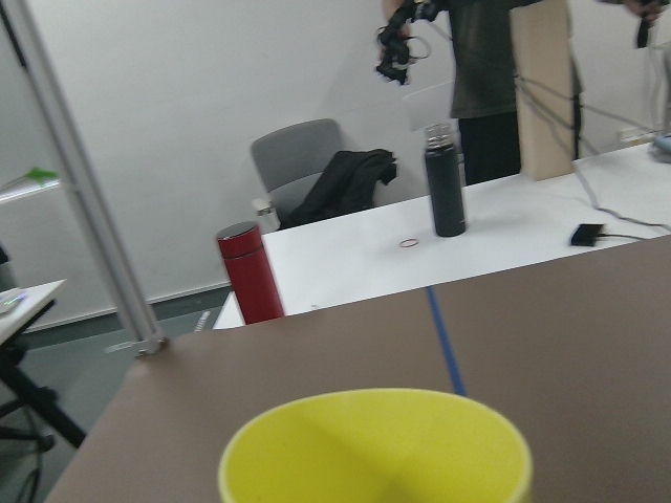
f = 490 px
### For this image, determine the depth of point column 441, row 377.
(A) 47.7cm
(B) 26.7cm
(A)

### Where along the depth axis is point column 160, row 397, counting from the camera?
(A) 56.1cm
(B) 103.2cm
(A)

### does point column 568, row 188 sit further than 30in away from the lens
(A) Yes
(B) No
(A)

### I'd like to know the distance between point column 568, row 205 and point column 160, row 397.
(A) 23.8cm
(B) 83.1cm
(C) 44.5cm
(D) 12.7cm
(B)

